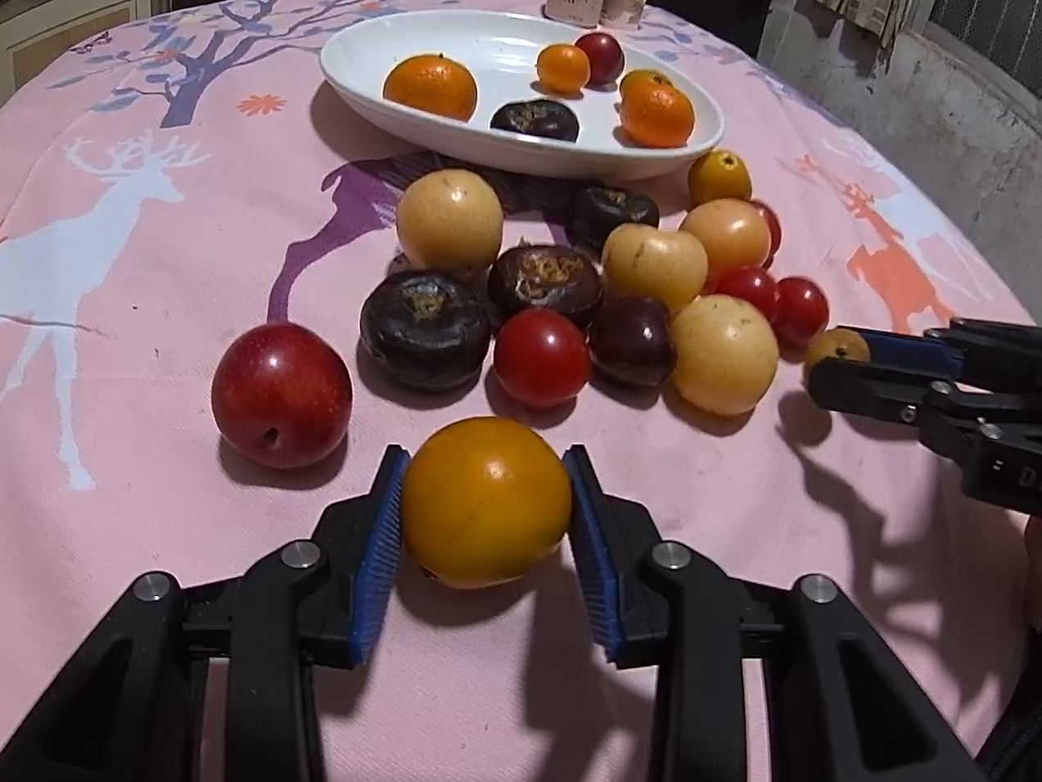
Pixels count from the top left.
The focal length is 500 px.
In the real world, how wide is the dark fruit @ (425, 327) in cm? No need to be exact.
4

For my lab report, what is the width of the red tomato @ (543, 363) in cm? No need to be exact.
3

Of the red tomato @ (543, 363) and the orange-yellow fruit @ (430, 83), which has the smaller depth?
red tomato

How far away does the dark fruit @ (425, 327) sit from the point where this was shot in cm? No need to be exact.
15

